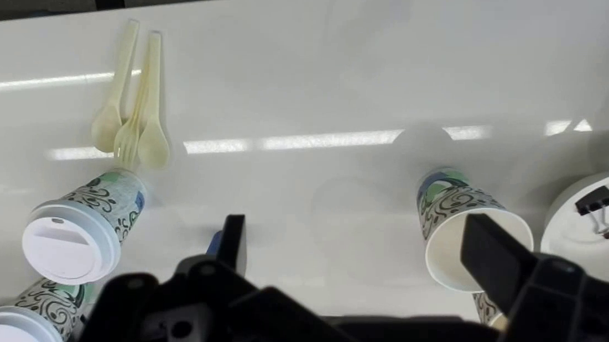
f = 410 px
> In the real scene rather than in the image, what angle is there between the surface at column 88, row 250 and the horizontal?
1°.
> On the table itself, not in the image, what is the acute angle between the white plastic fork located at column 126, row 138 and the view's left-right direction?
72°.
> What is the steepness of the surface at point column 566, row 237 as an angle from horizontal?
5°.
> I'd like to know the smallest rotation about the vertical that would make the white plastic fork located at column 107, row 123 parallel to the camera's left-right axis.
62°.
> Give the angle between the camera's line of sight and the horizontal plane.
67°.
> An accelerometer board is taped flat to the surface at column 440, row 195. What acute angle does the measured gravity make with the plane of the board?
7°.
